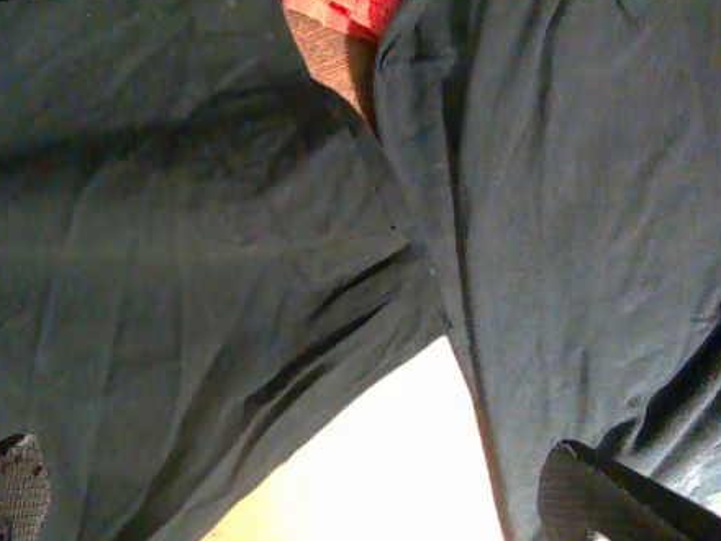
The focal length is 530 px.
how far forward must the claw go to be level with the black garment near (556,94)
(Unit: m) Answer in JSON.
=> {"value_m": 0.241}
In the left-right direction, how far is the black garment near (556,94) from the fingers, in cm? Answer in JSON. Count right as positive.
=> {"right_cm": 14.7}
